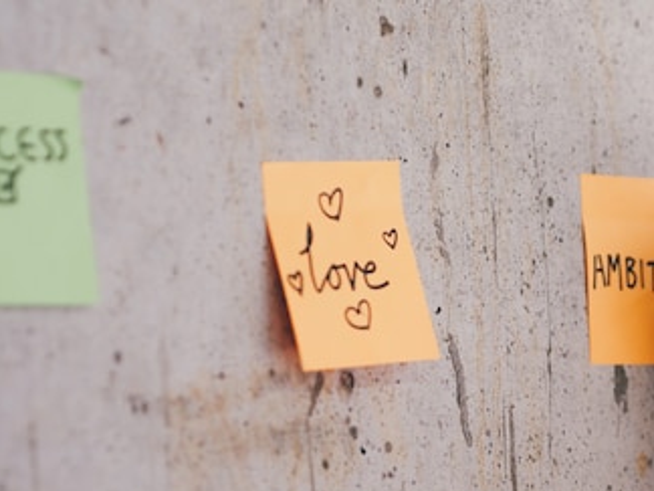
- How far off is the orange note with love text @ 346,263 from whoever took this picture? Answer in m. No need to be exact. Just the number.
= 0.74
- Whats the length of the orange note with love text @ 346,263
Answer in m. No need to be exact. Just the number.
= 0.08
